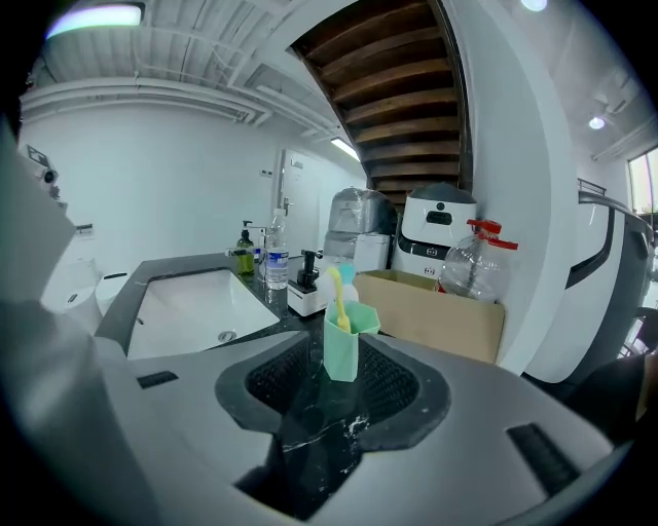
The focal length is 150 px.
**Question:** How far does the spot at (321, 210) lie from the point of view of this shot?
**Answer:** 320 centimeters.

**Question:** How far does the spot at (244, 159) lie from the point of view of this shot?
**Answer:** 188 centimeters.

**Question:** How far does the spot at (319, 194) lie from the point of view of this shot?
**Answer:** 306 centimeters.

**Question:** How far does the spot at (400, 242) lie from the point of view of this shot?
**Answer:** 107 centimeters.

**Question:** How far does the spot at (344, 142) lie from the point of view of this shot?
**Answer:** 251 centimeters.

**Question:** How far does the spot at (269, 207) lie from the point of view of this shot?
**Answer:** 239 centimeters.

